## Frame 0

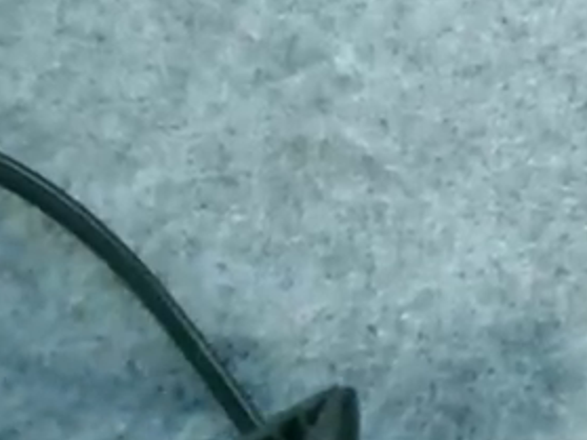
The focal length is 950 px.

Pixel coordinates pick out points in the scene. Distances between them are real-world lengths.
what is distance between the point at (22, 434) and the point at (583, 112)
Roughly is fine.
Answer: 10 centimeters
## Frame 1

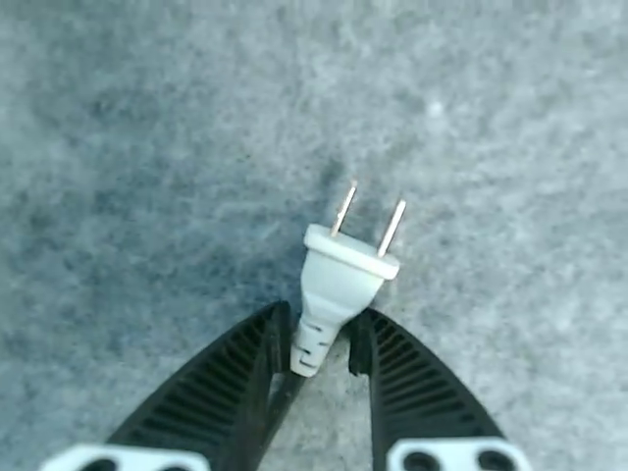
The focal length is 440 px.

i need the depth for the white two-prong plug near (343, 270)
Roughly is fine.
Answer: 10 centimeters
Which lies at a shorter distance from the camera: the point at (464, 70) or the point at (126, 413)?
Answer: The point at (464, 70)
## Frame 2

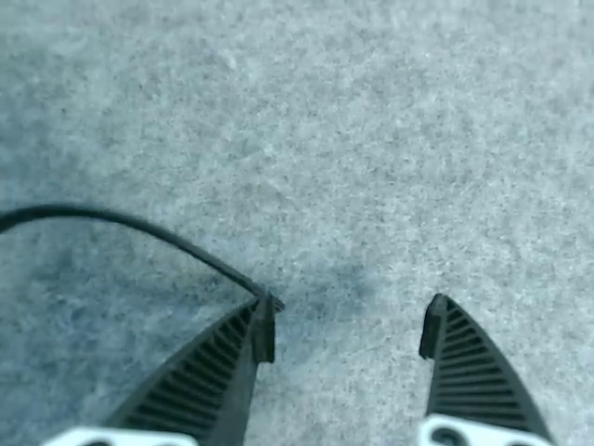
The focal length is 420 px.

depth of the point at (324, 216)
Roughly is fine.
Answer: 15 centimeters
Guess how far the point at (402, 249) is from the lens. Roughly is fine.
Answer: 15 centimeters
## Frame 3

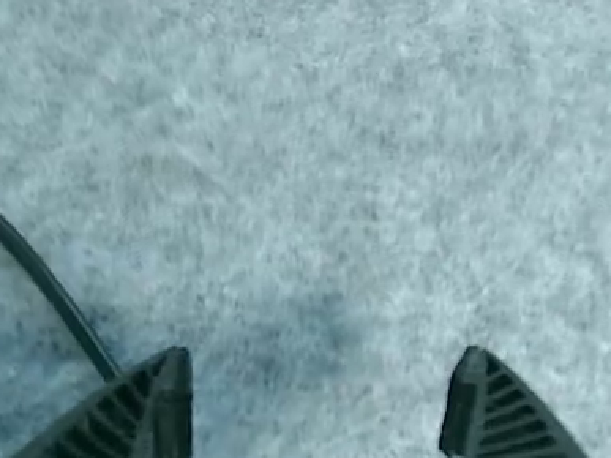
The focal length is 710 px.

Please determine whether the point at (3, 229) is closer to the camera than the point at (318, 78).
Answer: Yes
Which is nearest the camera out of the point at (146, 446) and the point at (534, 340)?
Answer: The point at (146, 446)
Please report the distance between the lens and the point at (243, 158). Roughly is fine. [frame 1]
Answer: 12 centimeters
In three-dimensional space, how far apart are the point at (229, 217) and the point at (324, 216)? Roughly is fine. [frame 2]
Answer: 3 centimeters
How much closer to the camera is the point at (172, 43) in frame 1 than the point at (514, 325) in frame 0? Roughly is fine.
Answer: 3 centimeters
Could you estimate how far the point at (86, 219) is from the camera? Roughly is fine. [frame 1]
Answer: 12 centimeters
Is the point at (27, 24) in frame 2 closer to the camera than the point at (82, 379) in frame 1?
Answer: No
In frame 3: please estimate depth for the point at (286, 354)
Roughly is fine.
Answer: 14 centimeters
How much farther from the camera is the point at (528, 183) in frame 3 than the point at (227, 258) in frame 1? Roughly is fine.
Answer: 4 centimeters
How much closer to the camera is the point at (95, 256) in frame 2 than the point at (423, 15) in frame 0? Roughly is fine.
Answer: 2 centimeters
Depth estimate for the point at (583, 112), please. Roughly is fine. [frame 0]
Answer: 15 centimeters
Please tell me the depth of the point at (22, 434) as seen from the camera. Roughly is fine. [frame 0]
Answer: 14 centimeters
